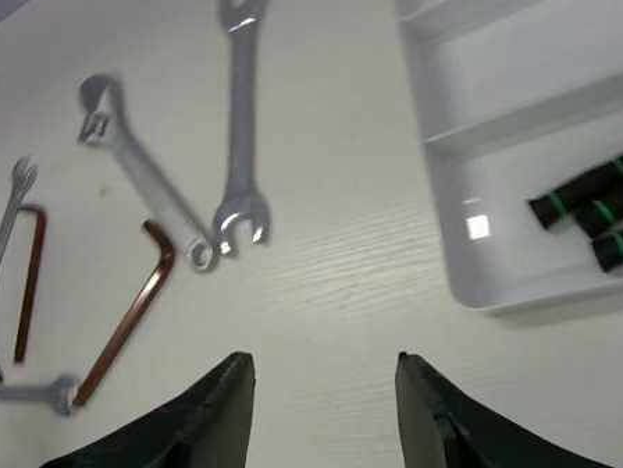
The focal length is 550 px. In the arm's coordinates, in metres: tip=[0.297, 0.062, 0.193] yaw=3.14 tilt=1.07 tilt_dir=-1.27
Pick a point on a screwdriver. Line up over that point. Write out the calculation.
Screwdriver: at (616, 248)
Spot straight below the gripper: (492, 362)
Error right in the picture ≈ 0.069 m
Error up in the picture ≈ 0.055 m
Picture right, in the arm's axes = (cos(yaw), sin(yaw)) = (cos(3.14), sin(3.14)) = (-1.000, 0.002)
Picture up, in the arm's axes = (-sin(yaw), cos(yaw)) = (-0.002, -1.000)
Move = error right · picture right + error up · picture up = 0.069 · (-1.000, 0.002) + 0.055 · (-0.002, -1.000) = (-0.069, -0.055) m
New position = tip + move = (0.297, 0.062) + (-0.069, -0.055) = (0.228, 0.007) m
Distance to move = √((-0.069)² + (-0.055)²) = 0.088 m
Lined up before the move (within 0.02 m)? 0.088 ≥ 0.02, so no
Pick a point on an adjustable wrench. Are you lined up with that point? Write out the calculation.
Adjustable wrench: at (103, 130)
Spot straight below the gripper: (492, 362)
Error right in the picture ≈ -0.331 m
Error up in the picture ≈ 0.210 m
Picture right, in the arm's axes = (cos(yaw), sin(yaw)) = (cos(3.14), sin(3.14)) = (-1.000, 0.002)
Picture up, in the arm's axes = (-sin(yaw), cos(yaw)) = (-0.002, -1.000)
Move = error right · picture right + error up · picture up = -0.331 · (-1.000, 0.002) + 0.210 · (-0.002, -1.000) = (0.331, -0.211) m
New position = tip + move = (0.297, 0.062) + (0.331, -0.211) = (0.628, -0.149) m
Distance to move = √(0.331² + (-0.211)²) = 0.393 m
Lined up (within 0.02 m)? 0.393 ≥ 0.02, so no
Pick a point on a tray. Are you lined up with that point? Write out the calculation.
Tray: at (548, 60)
Spot straight below the gripper: (492, 362)
Error right in the picture ≈ 0.042 m
Error up in the picture ≈ 0.170 m
Picture right, in the arm's axes = (cos(yaw), sin(yaw)) = (cos(3.14), sin(3.14)) = (-1.000, 0.002)
Picture up, in the arm's axes = (-sin(yaw), cos(yaw)) = (-0.002, -1.000)
Move = error right · picture right + error up · picture up = 0.042 · (-1.000, 0.002) + 0.170 · (-0.002, -1.000) = (-0.042, -0.170) m
New position = tip + move = (0.297, 0.062) + (-0.042, -0.170) = (0.255, -0.108) m
Distance to move = √((-0.042)² + (-0.170)²) = 0.175 m
Lined up (within 0.02 m)? 0.175 ≥ 0.02, so no
